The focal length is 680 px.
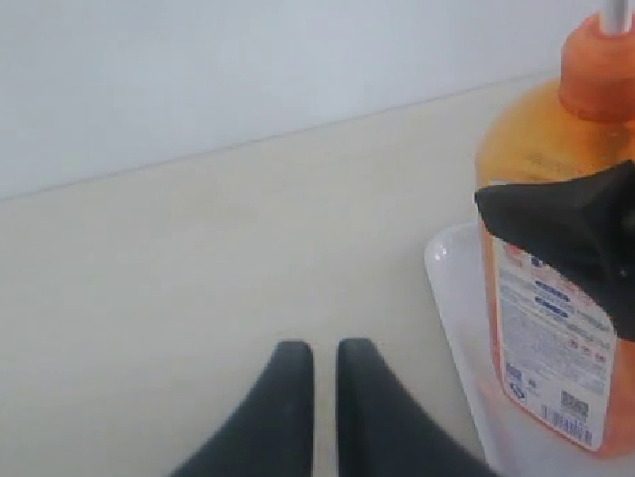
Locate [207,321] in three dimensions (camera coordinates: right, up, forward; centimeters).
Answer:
(-8.3, -6.3, 52.0)

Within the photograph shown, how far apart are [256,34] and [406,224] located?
0.643 feet

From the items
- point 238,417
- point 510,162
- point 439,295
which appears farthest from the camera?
point 439,295

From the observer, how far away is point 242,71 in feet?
1.897

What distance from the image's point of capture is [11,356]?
1.753ft

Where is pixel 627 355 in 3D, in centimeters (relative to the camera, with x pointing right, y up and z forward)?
(13.3, -5.0, 29.5)

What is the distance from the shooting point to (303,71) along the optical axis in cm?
58.7

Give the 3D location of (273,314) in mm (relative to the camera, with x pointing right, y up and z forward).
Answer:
(-33, -57, 511)

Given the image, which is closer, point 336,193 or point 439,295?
point 439,295

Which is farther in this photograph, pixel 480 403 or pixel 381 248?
pixel 381 248

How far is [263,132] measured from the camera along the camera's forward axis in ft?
2.069

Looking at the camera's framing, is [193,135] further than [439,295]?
Yes

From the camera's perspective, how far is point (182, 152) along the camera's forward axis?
63.4 centimetres

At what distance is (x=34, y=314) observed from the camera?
0.560 metres

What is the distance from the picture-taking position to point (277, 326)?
1.652ft

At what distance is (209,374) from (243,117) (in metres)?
0.242

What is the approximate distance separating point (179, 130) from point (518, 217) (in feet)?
1.402

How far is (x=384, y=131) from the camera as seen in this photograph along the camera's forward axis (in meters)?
0.632

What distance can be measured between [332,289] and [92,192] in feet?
0.910

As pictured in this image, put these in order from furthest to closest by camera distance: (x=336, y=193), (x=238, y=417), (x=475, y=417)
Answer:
(x=336, y=193), (x=475, y=417), (x=238, y=417)

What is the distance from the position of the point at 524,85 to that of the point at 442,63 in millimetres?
87

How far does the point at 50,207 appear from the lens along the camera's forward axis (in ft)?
2.141

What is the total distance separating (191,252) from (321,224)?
11.2cm
